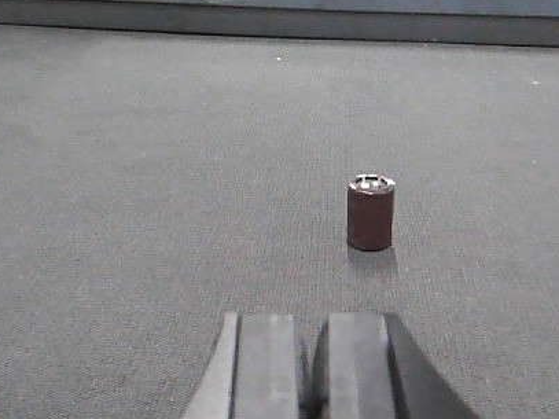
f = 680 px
Which is the more distant of point (393, 378) and the small dark cylinder located at (371, 213)?
=> small dark cylinder located at (371, 213)
Say how much deeper point (209, 120) sits than point (331, 296). Measure in m. Just the number.
=> 0.252
From the camera's point of view, is point (238, 243) more than 0.2 m away? Yes or no?
=> yes
What's the depth of point (59, 121) in this frame in m? Just the number.
=> 0.633
distance point (331, 296) and the small dark cylinder located at (371, 213)
Measure in m. Just the number.
=> 0.061
